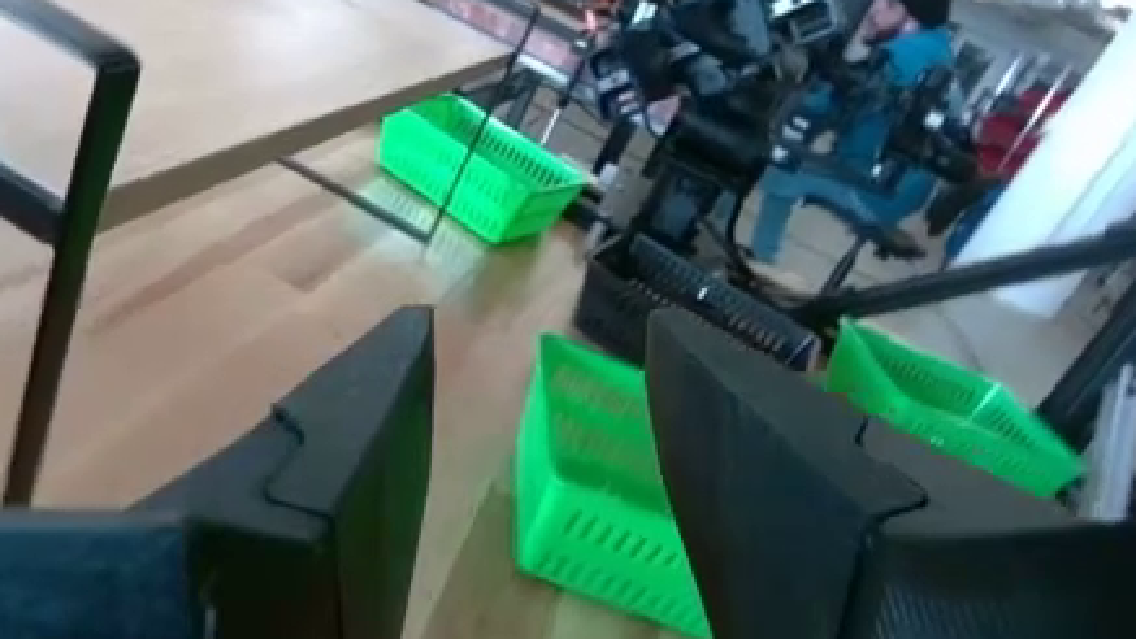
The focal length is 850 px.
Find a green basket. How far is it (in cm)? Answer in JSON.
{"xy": [596, 536], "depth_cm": 33.2}
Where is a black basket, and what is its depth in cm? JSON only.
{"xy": [625, 297], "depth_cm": 56.4}
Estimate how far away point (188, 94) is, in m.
0.25
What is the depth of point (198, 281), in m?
0.43
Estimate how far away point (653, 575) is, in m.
0.34
